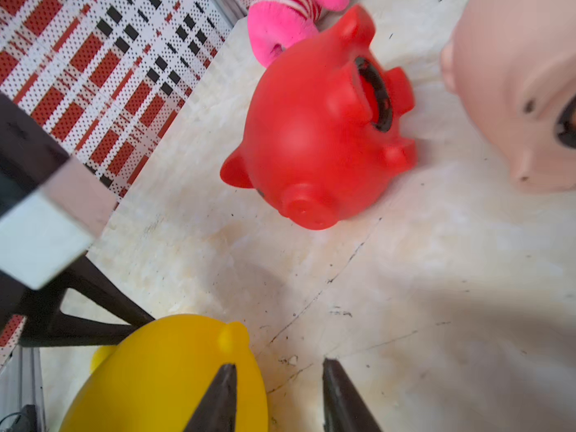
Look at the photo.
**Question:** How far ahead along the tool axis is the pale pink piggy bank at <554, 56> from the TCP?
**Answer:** It's 4.6 centimeters.

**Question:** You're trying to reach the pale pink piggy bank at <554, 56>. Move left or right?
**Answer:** It's right for the pale pink piggy bank at <554, 56>.

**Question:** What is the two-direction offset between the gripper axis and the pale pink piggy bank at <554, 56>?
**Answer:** To line the gripper up with the pale pink piggy bank at <554, 56> in its own frame, it should move 9.4 centimeters to the right and 9.5 centimeters up.

